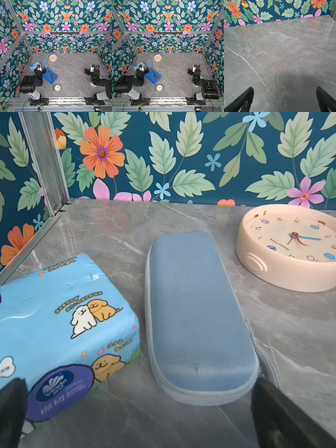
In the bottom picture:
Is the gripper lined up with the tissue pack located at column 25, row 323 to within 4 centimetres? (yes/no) no
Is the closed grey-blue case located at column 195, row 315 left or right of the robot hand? right
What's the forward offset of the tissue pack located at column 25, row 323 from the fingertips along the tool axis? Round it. ~7 centimetres
